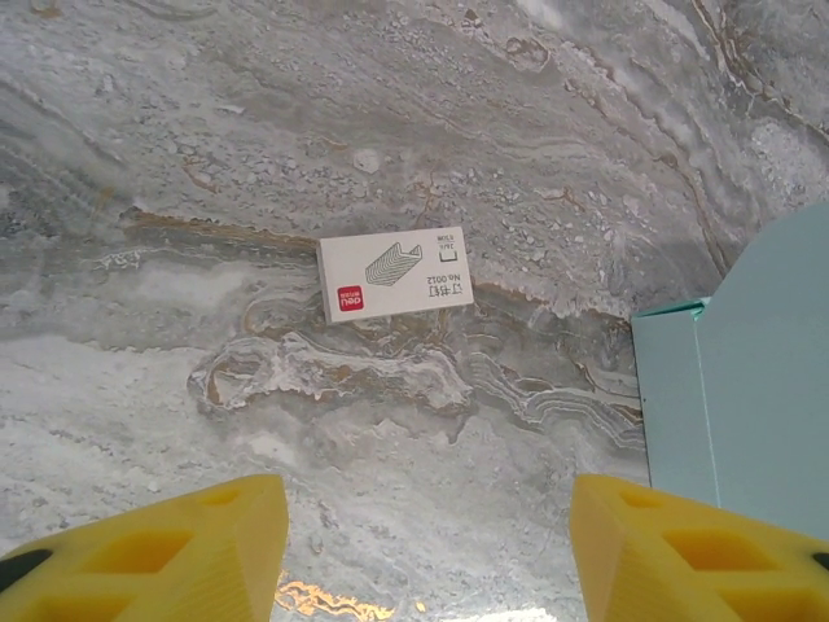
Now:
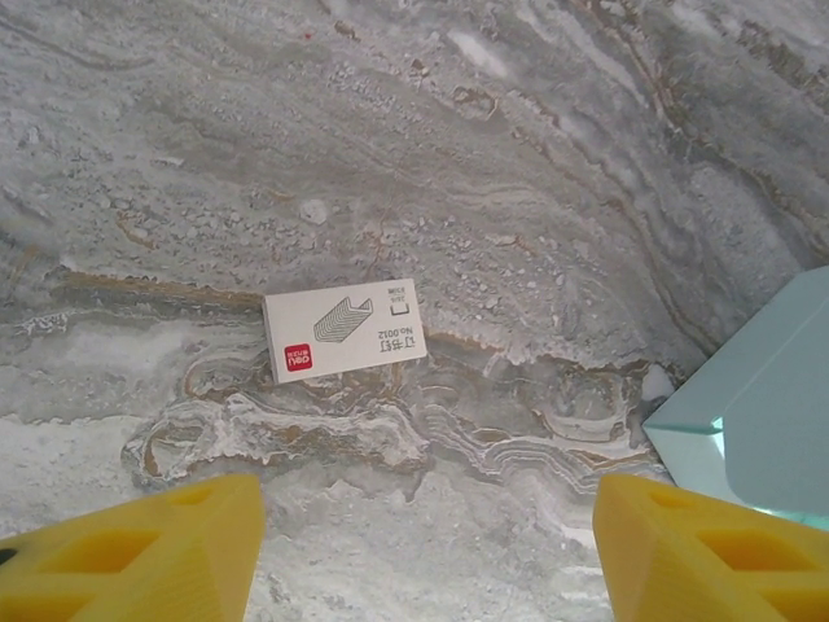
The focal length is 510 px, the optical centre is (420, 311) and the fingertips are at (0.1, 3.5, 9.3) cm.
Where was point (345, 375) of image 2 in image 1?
[394, 319]
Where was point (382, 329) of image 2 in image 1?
[431, 275]
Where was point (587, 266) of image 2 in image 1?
[636, 222]
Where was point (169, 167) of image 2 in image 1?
[230, 115]
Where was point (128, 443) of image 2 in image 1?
[194, 373]
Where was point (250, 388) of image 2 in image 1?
[304, 327]
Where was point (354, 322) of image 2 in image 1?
[404, 266]
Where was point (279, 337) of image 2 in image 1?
[332, 278]
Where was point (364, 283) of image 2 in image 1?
[414, 230]
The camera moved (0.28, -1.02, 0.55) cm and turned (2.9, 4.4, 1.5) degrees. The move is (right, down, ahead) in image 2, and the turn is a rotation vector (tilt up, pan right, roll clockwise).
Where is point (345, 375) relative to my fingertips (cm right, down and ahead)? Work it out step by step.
In image 1: (394, 319)
Lens distortion: small
Corrected for the turn = (394, 319) rotated by (-2.9, -4.4, -1.5) degrees = (355, 346)
Shift in y = 346 − 375 = -29 px
Pixels from centre = 346 − 311 = 35 px
Depth = (focal length × move down − pixels from centre × move ahead) / shift = (510 × (-1.02) − 35 × 0.55) / (-29) = (-520.2 − 19.25) / (-29) = -539.45 / (-29) = 18.6 cm
Right of the camera = (x − centre x) × depth / focal length = (345 − 420) × 18.6 / 510 = -2.7 cm
Down from the camera = (y − centre y) × depth / focal length = (375 − 311) × 18.6 / 510 = 2.3 cm
From the fingertips = (right, down, depth) − fingertips = (-2.7, 2.3, 18.6) − (0.1, 3.5, 9.3) = (-2.8, -1.2, 9.3) cm
Between the fingers? no
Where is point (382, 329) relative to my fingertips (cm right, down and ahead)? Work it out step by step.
In image 1: (431, 275)
Lens distortion: small
Corrected for the turn = (431, 275) rotated by (-2.9, -4.4, -1.5) degrees = (391, 301)
Shift in y = 301 − 329 = -28 px
Pixels from centre = 301 − 311 = -10 px
Depth = (focal length × move down − pixels from centre × move ahead) / shift = (510 × (-1.02) − (-10) × 0.55) / (-28) = (-520.2 − (-5.5)) / (-28) = -514.7 / (-28) = 18.4 cm
Right of the camera = (x − centre x) × depth / focal length = (382 − 420) × 18.4 / 510 = -1.4 cm
Down from the camera = (y − centre y) × depth / focal length = (329 − 311) × 18.4 / 510 = 0.6 cm
From the fingertips = (right, down, depth) − fingertips = (-1.4, 0.6, 18.4) − (0.1, 3.5, 9.3) = (-1.5, -2.9, 9.1) cm
Between the fingers? no
